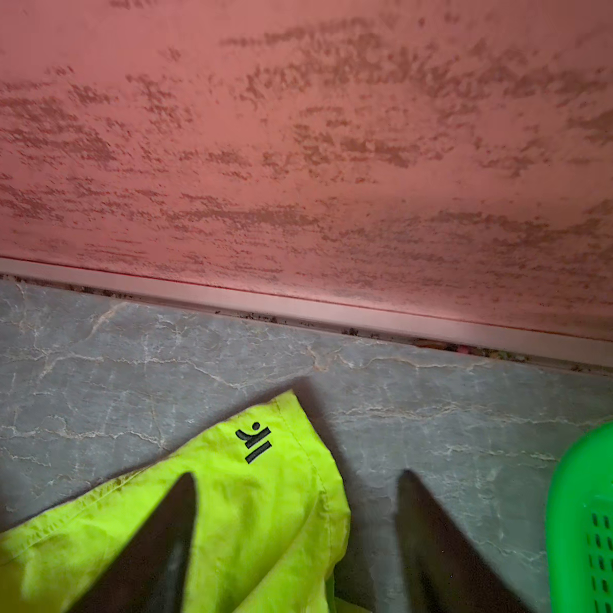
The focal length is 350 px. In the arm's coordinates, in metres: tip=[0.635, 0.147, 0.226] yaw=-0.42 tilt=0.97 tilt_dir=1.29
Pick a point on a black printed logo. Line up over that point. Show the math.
Black printed logo: pixel (257, 435)
Going straight down, the gripper lands at: (338, 494)
Error right in the image ≈ -0.066 m
Error up in the image ≈ 0.043 m
Image right, in the arm's axes = (cos(yaw), sin(yaw)) = (cos(-0.42), sin(-0.42)) = (0.913, -0.408)
Image up, in the arm's axes = (-sin(yaw), cos(yaw)) = (0.408, 0.913)
Move = error right × image right + error up × image up = -0.066 × (0.913, -0.408) + 0.043 × (0.408, 0.913) = (-0.043, 0.066) m
New position = tip + move = (0.635, 0.147) + (-0.043, 0.066) = (0.592, 0.213) m
Length of the move = √((-0.043)² + 0.066²) = 0.079 m
Lined up already (within 0.02 m)? 0.079 ≥ 0.02, so no
